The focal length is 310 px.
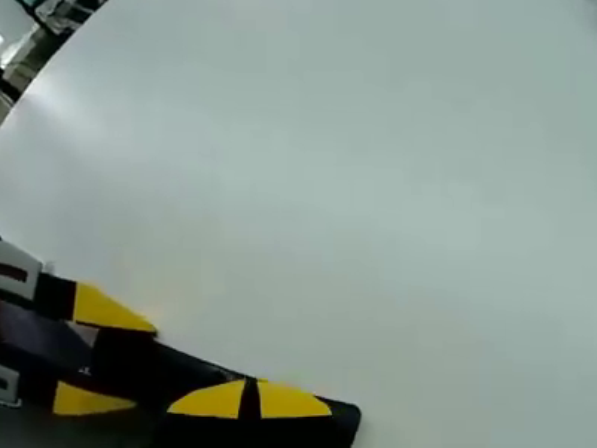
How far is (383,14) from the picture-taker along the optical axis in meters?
0.223

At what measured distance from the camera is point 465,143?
15.8 centimetres

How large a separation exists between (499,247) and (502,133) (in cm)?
7.2

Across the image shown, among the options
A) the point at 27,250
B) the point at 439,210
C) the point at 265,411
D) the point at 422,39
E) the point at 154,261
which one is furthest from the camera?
the point at 27,250

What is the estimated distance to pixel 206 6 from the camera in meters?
0.318

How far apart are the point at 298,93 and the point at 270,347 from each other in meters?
0.162

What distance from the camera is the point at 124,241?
0.190 meters

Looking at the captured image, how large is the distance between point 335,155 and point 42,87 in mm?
636

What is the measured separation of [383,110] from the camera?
18.0cm

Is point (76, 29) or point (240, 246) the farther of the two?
point (76, 29)

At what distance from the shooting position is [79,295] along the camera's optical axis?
4.85 inches

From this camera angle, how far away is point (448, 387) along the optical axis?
0.113 m

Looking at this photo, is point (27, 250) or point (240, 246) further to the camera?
point (27, 250)

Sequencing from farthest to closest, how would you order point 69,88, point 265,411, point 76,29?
point 76,29 → point 69,88 → point 265,411

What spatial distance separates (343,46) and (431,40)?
7.0 cm

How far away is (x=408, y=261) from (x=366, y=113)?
0.093m

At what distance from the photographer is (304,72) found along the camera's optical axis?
212 millimetres

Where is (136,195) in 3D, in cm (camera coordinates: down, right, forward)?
(-2.1, -11.6, 20.5)

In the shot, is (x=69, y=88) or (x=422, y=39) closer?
(x=422, y=39)

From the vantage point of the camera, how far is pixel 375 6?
0.230 m

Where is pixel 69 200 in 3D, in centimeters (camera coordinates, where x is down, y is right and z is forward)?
(-2.3, -20.7, 23.0)

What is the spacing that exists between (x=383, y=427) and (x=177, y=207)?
0.170m

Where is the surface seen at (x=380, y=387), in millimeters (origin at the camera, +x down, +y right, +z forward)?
(70, 38, 121)
